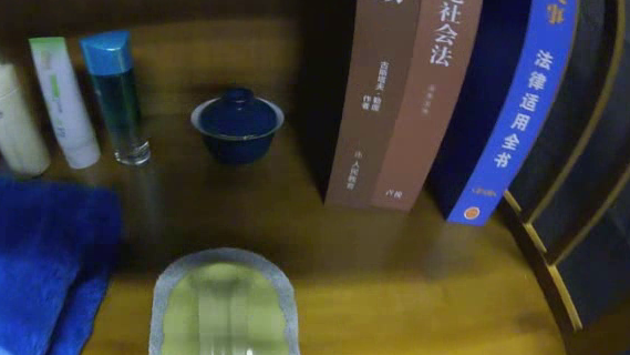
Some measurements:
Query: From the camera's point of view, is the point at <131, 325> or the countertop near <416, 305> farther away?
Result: The countertop near <416, 305>.
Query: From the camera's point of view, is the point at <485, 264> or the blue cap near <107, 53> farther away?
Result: The point at <485, 264>.
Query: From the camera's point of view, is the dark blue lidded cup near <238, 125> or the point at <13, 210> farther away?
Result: The dark blue lidded cup near <238, 125>.
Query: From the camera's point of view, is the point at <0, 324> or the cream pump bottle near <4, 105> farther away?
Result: The cream pump bottle near <4, 105>.
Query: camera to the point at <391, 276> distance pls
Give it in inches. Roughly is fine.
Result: 10 inches.
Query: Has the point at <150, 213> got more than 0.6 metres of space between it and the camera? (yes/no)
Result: No.
